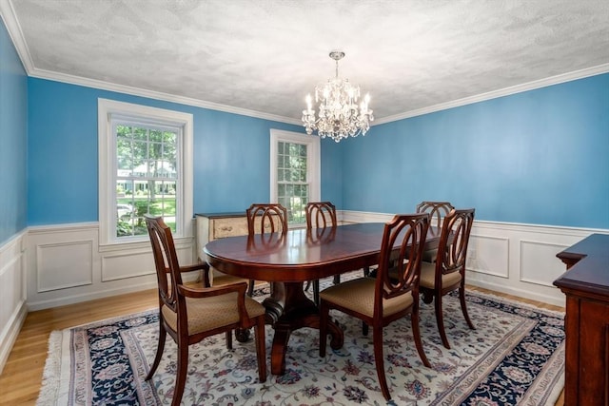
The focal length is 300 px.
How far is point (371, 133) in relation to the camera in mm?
4988

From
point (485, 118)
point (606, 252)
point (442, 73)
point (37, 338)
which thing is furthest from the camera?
point (485, 118)

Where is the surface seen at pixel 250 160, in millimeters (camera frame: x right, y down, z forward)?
(-807, -643, 4461)

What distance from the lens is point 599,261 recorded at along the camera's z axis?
4.30 feet

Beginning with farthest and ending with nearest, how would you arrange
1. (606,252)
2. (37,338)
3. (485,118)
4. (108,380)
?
(485,118) → (37,338) → (108,380) → (606,252)

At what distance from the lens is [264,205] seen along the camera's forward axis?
3.07 meters

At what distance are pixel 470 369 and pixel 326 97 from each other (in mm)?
2261

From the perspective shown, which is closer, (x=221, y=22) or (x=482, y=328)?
(x=221, y=22)

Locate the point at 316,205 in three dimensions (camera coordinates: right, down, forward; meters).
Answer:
(0.14, 0.03, 3.46)

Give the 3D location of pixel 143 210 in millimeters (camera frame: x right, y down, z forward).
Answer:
(-2014, 95, 3709)

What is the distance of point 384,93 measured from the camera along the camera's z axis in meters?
3.61

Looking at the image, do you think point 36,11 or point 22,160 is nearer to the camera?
point 36,11

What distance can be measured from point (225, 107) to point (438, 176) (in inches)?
123

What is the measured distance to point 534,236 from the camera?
3262 mm

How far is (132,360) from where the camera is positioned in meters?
2.04

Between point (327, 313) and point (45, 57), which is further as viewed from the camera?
point (45, 57)

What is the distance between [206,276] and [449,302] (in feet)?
8.19

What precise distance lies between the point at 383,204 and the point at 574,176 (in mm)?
2347

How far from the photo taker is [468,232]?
243cm

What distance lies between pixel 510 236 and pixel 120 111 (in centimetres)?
471

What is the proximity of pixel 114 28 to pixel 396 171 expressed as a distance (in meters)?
3.84

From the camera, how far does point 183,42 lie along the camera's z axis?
237 centimetres

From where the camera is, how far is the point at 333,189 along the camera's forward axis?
18.0ft
